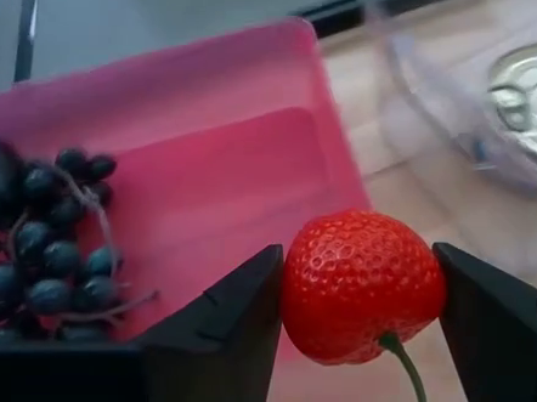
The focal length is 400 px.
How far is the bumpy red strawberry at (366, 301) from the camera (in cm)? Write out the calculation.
Physical size: about 3.6 cm
Edge pixels: (282, 285), (439, 316)
Apparent size = sqrt((439 - 282)^2 + (316 - 285)^2) = 160 px
Depth = focal length * physical size / apparent size = 400 * 3.6 / 160 = 9.0 cm
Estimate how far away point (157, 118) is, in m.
0.278
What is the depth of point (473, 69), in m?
0.289
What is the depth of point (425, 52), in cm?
30.3
